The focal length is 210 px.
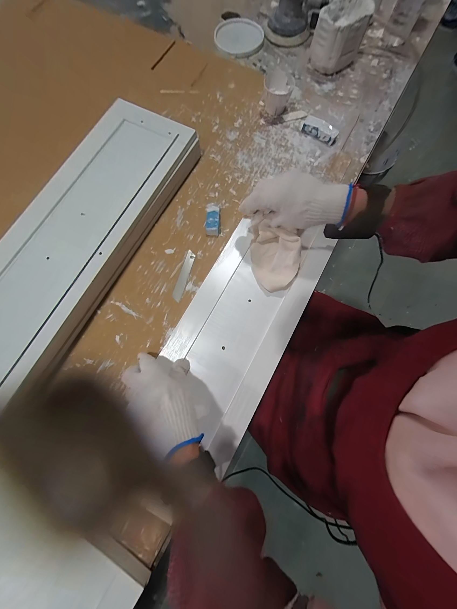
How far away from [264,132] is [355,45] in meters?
0.285

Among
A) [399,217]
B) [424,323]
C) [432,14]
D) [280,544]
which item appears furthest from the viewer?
[424,323]

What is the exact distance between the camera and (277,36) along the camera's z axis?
526 mm

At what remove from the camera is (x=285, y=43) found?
1.755 ft

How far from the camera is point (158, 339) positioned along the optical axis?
1.225ft

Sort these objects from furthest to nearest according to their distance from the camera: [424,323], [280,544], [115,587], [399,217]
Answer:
[424,323] > [280,544] > [115,587] > [399,217]

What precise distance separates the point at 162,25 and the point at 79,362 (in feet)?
2.853

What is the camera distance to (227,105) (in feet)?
1.606

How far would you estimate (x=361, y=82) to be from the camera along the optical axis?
512mm

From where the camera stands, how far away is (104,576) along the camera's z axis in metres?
0.336

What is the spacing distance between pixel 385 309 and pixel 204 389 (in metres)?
1.270

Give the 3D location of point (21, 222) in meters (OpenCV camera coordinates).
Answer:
(-0.385, -0.153, 0.399)

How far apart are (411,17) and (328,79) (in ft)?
0.724

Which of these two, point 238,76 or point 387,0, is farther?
point 387,0

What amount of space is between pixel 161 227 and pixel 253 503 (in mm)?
441

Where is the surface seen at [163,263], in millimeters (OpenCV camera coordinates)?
(-122, -77, 404)

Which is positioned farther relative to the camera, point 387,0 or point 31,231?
point 387,0

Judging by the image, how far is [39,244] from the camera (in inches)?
16.16

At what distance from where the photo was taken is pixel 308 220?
11.83 inches

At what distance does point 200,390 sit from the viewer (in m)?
0.346

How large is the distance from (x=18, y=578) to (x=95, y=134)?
71.1 cm

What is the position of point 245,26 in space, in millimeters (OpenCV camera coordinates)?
(43, -706, 545)
